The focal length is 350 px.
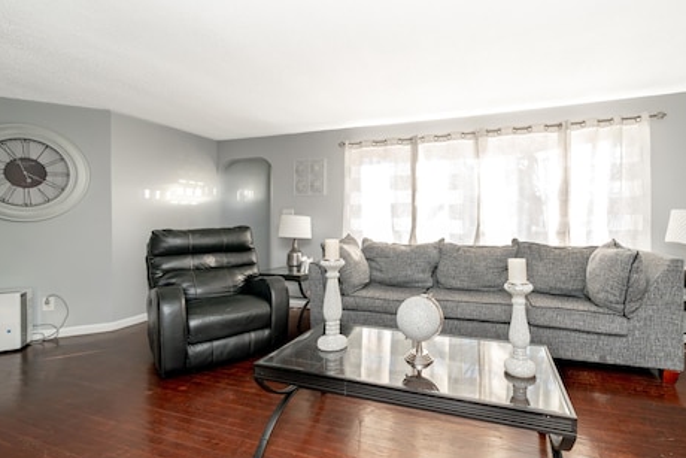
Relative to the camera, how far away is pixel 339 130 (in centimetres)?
426

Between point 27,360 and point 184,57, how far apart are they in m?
2.71

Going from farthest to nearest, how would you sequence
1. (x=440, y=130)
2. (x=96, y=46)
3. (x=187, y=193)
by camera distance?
(x=187, y=193), (x=440, y=130), (x=96, y=46)

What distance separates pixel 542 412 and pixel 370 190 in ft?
10.3

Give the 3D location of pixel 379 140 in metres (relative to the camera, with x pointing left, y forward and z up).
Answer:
(-0.47, 3.96, 1.02)

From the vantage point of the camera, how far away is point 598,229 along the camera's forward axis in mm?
2916

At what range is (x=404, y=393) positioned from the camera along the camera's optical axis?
138 centimetres

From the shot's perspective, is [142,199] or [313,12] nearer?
[313,12]

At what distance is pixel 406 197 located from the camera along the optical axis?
3.83m

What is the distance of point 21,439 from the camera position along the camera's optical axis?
2.02 meters

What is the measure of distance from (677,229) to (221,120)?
441cm

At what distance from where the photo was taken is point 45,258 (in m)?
3.81

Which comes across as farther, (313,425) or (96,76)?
(96,76)

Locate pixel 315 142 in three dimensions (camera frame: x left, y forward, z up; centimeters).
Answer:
(28, 442, 109)

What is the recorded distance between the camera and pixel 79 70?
292 cm

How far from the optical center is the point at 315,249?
4454 mm

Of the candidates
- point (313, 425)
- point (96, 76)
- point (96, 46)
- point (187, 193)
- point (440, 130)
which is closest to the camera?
point (313, 425)

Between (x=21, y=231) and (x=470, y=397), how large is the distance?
168 inches

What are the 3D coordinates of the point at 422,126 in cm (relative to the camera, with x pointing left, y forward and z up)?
(-93, 377, 116)

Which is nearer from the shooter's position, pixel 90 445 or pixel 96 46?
pixel 90 445

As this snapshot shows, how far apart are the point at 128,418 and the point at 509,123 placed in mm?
3780

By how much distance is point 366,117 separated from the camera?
3.78 m

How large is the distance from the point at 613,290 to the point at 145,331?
13.9 feet
